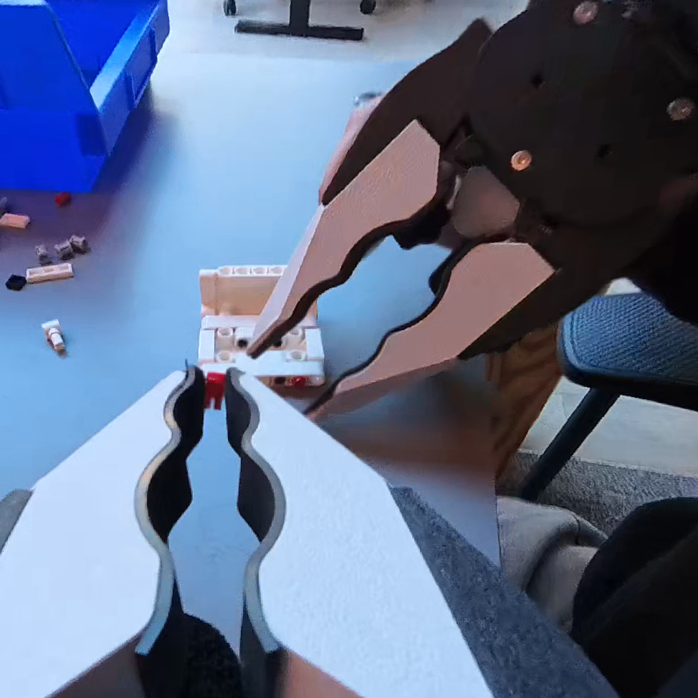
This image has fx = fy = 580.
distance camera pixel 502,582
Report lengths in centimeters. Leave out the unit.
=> 8.2
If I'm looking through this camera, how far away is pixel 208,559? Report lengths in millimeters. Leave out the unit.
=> 190
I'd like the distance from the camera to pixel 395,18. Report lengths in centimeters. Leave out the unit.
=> 308.0
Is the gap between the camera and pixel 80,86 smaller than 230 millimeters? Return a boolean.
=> False
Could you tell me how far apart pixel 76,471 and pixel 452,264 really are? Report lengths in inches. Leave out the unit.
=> 6.4
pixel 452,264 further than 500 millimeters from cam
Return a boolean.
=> False
